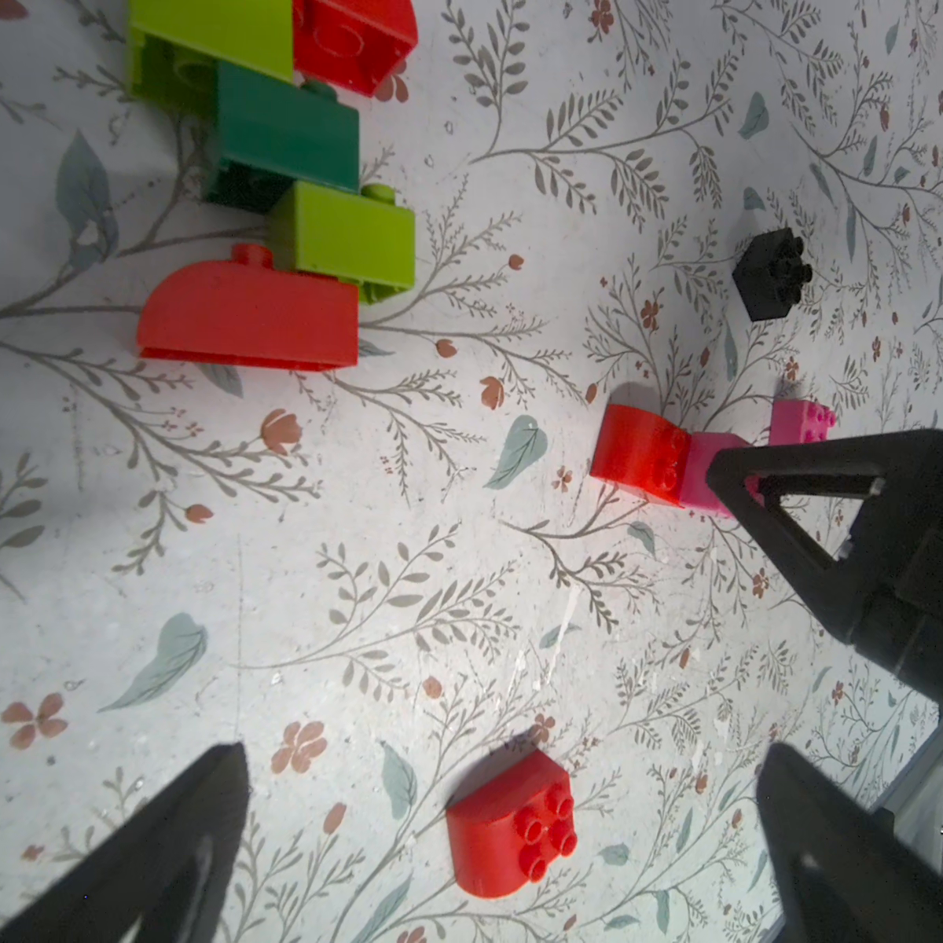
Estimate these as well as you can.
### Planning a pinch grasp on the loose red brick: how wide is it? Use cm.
5.2

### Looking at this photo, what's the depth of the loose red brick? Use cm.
19.9

